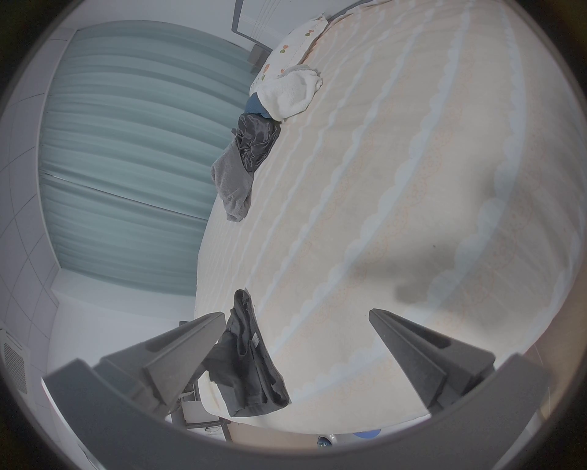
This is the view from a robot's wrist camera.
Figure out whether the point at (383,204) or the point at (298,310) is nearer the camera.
point at (383,204)
